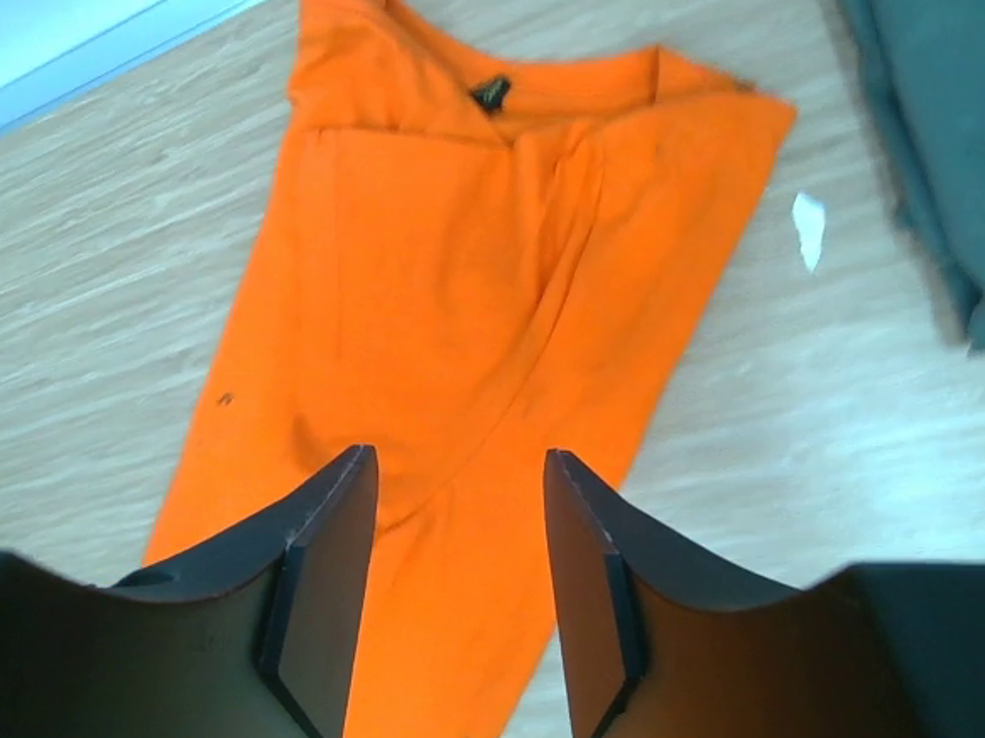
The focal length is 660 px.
Q: What advance is still needed to bring the fingertips level with the orange cloth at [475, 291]?
A: Roughly 0.140 metres ahead of the tips.
Q: How much do the fingers need to go left or right to get in line with the orange cloth?
A: 0.005 metres to the right or so.
